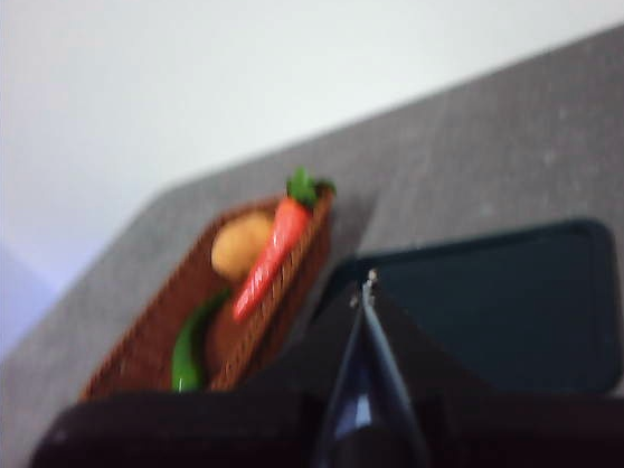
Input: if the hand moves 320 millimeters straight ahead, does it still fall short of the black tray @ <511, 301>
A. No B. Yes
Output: A
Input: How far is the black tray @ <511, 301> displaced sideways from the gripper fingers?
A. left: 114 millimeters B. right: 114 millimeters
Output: B
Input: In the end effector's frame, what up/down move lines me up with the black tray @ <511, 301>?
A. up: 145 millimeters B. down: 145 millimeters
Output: B
